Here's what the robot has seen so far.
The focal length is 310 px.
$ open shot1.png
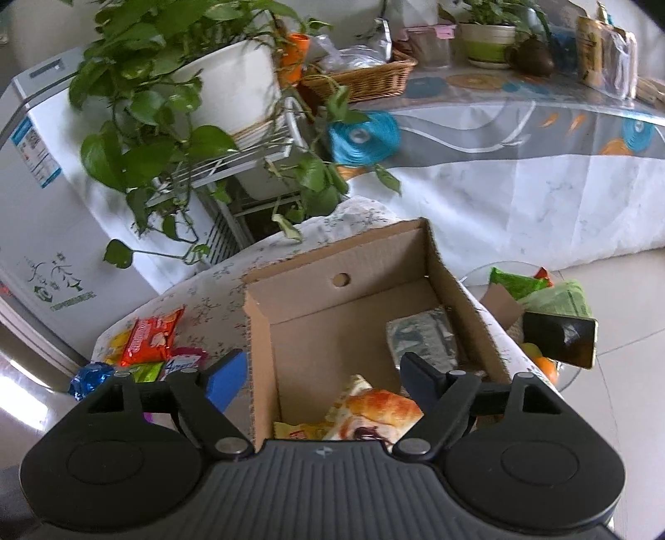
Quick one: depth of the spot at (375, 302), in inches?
roughly 12.9in
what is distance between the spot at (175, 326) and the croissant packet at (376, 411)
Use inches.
roughly 13.6in
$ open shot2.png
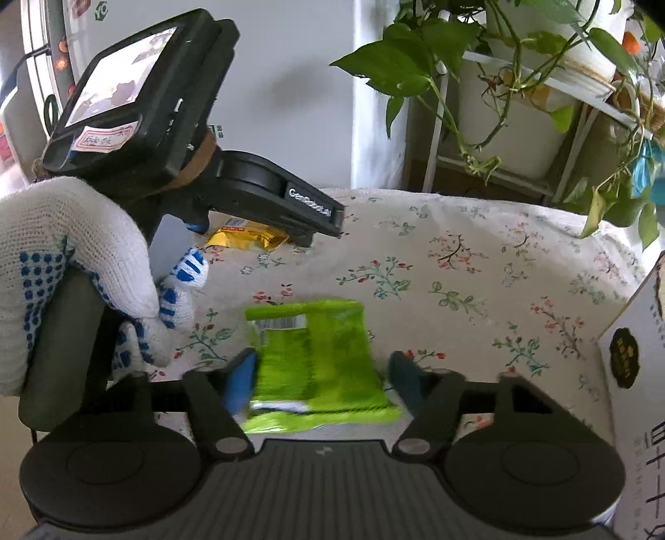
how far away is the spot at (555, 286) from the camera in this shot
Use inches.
roughly 8.1in
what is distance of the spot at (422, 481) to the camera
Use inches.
roughly 1.8in
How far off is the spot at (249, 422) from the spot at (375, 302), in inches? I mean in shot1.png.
roughly 7.2in
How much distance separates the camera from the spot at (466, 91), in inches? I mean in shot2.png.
roughly 15.8in
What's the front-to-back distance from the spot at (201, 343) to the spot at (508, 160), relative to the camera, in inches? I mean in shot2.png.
roughly 10.6in
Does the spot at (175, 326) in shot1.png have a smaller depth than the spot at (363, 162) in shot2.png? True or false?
false
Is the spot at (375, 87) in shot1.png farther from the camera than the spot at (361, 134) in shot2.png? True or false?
true
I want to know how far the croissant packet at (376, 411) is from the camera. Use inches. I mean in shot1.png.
roughly 7.8in
